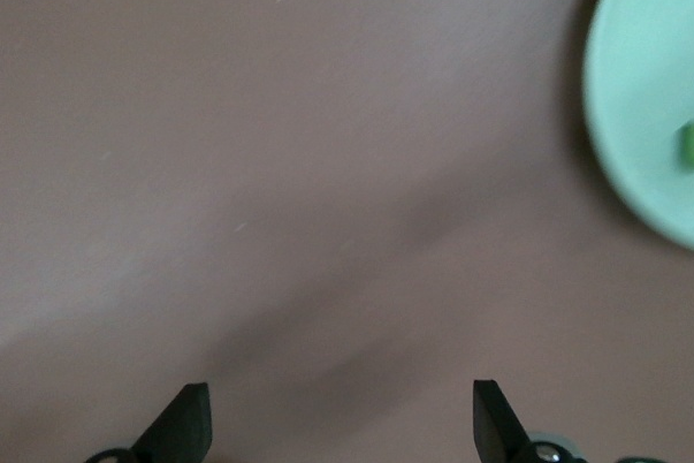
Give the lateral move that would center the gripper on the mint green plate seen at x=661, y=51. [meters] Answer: right 0.166 m
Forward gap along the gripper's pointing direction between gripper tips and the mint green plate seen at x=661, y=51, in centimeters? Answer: approx. 8.6 cm
